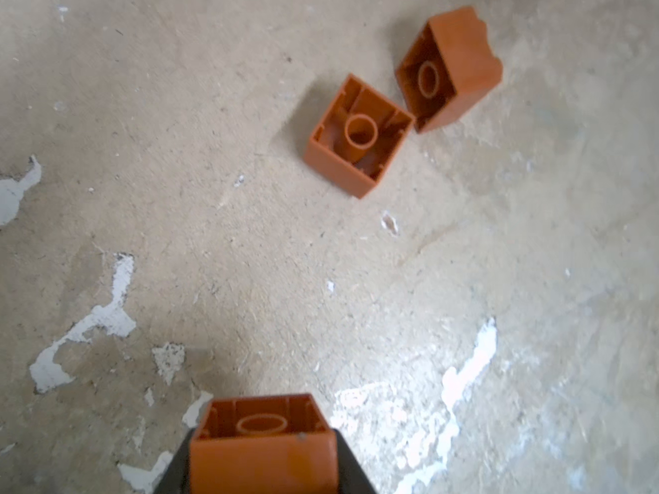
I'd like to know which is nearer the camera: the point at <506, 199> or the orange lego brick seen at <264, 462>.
the orange lego brick seen at <264, 462>
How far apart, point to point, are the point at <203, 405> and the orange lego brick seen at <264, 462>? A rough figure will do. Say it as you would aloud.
seventy-six millimetres
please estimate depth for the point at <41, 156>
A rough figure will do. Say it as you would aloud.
one hundred twenty-seven millimetres
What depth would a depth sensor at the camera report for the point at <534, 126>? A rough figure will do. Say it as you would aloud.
one hundred eighty-four millimetres
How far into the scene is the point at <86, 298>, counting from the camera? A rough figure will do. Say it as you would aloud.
one hundred twenty-four millimetres
